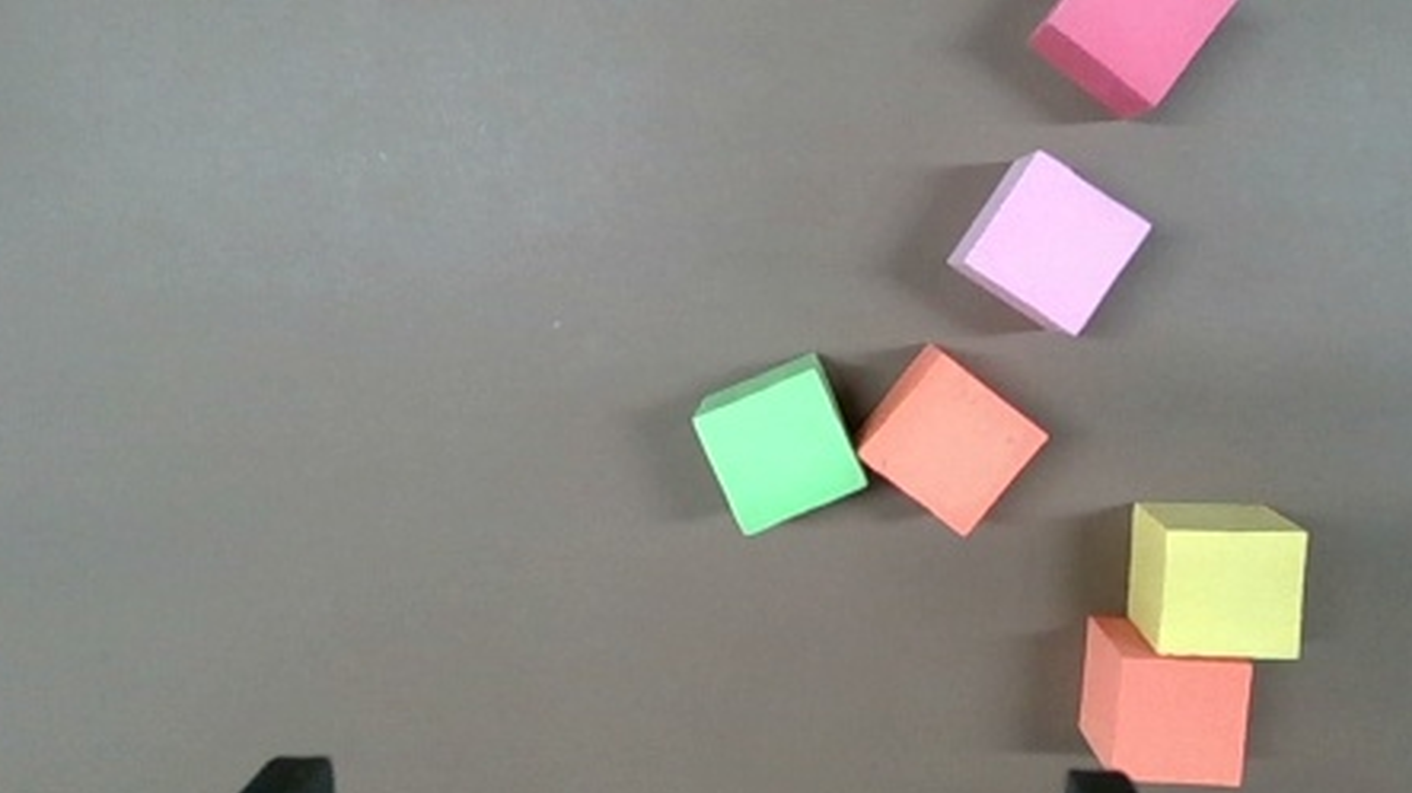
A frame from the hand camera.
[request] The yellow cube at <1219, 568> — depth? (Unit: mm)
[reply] 553 mm
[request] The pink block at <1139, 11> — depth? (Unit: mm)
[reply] 531 mm
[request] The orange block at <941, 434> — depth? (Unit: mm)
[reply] 552 mm
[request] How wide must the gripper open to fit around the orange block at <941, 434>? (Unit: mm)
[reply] 66 mm
